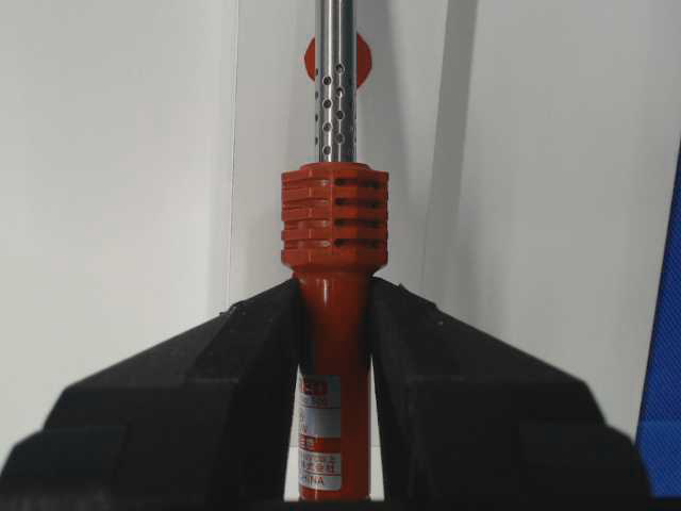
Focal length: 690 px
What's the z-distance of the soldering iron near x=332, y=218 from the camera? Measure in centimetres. approx. 14.7 centimetres
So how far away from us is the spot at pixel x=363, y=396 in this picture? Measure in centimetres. approx. 15.3 centimetres
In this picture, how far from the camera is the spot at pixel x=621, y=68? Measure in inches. approx. 8.1 inches
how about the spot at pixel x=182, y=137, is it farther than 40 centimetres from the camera no
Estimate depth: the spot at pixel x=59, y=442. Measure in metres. approx. 0.071 metres
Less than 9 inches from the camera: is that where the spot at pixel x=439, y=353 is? yes
